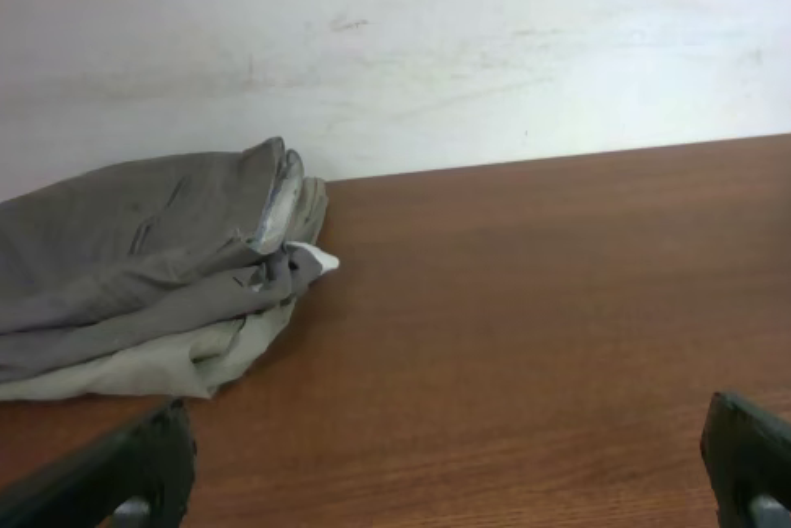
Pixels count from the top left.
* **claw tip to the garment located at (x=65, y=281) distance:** 360 mm
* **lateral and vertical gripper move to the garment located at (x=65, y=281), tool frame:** 257 mm to the left, 108 mm down
